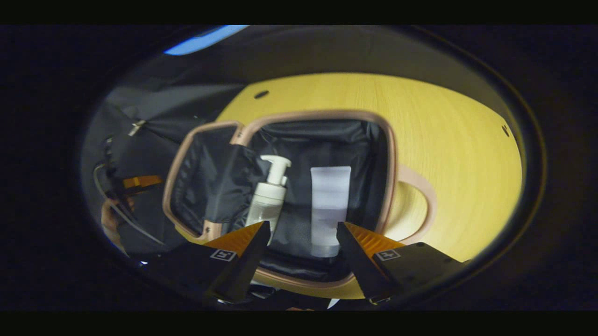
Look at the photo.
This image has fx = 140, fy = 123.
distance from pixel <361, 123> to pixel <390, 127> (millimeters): 52
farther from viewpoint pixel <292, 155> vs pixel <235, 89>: pixel <235, 89>
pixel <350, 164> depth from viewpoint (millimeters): 215
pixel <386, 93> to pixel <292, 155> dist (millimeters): 312
